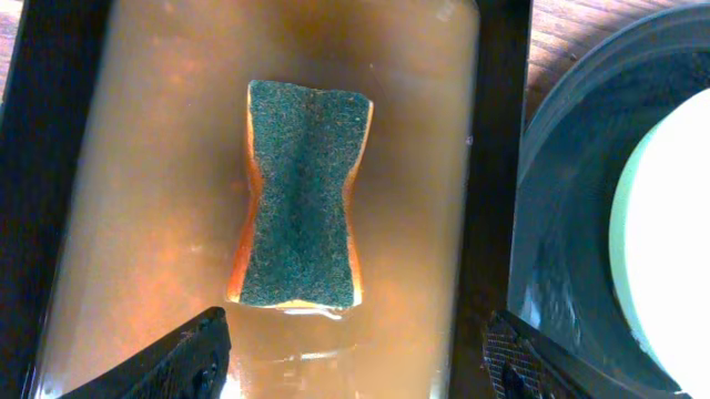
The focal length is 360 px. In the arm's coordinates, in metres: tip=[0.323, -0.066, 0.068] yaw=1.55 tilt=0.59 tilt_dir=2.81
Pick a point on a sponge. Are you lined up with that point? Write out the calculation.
Sponge: pixel (296, 264)
Spot straight below the gripper: (331, 298)
Offset right in the picture ≈ -0.014 m
Offset up in the picture ≈ 0.014 m
Picture right, in the arm's axes = (cos(yaw), sin(yaw)) = (cos(1.55), sin(1.55)) = (0.021, 1.000)
Picture up, in the arm's axes = (-sin(yaw), cos(yaw)) = (-1.000, 0.021)
Move = offset right × picture right + offset up × picture up = -0.014 × (0.021, 1.000) + 0.014 × (-1.000, 0.021) = (-0.014, -0.014) m
Target = tip + move = (0.323, -0.066) + (-0.014, -0.014) = (0.309, -0.080) m
Length of the move = √((-0.014)² + (-0.014)²) = 0.01980 m
Lined up (within 0.02 m)? 0.01980 < 0.02, so yes
